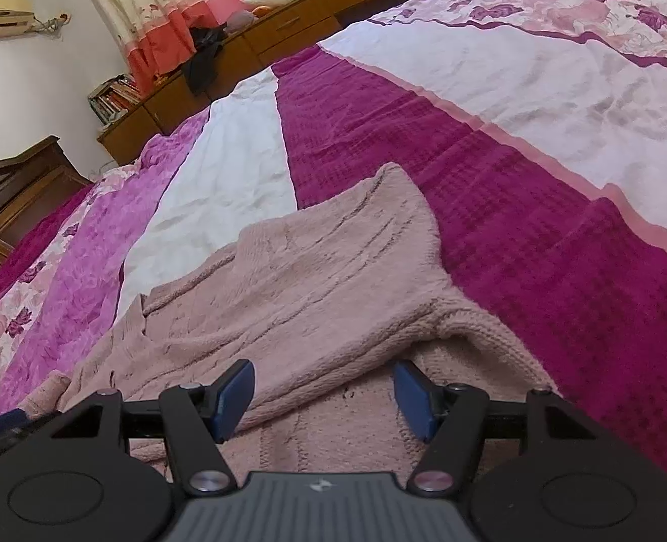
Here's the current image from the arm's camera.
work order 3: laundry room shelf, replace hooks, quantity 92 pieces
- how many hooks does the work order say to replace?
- it says to replace 92 pieces.
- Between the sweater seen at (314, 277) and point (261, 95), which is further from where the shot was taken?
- Point (261, 95).
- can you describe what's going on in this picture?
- a gripper is reaching over a bed where a soft pink garment is lying in a folded heap. behind the bed there's wooden furniture, a row of books and a curtain against a pale wall.
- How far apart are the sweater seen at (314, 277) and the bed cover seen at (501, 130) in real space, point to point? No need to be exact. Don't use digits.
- Nineteen centimetres.
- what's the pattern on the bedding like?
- it has wide bands of magenta, purple and white, plus some floral print sections.
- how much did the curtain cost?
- can't tell from a photo
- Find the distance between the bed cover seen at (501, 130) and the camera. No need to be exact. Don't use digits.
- Twenty-seven centimetres.
